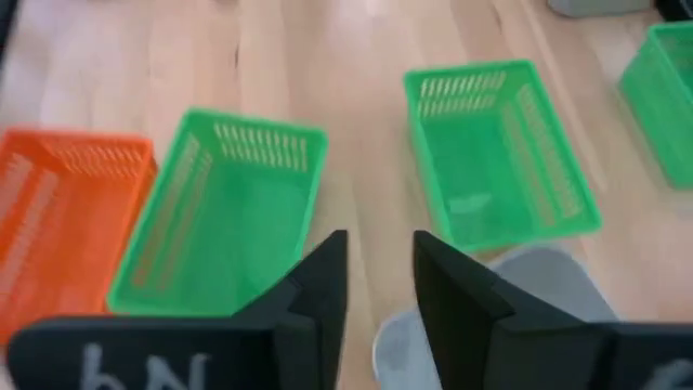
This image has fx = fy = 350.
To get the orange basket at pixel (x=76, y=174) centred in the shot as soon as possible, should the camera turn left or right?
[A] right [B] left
B
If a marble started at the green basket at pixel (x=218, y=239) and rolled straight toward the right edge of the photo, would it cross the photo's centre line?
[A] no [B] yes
B
